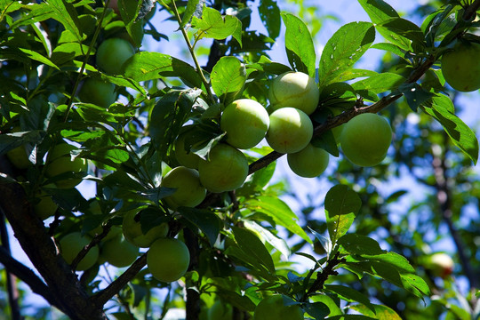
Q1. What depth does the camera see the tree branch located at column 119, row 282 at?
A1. 65.3 centimeters

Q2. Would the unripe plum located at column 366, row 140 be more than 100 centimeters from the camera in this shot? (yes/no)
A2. no

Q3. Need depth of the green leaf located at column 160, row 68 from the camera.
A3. 65.6 centimeters

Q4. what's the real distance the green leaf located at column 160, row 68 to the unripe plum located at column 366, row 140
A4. 17.9 centimeters

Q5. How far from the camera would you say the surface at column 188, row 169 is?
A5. 65.3 centimeters

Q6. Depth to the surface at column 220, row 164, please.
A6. 60.9 centimeters

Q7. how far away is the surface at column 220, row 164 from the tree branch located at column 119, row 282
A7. 13.6 centimeters

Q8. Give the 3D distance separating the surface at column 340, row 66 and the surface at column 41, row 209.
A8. 29.7 centimeters

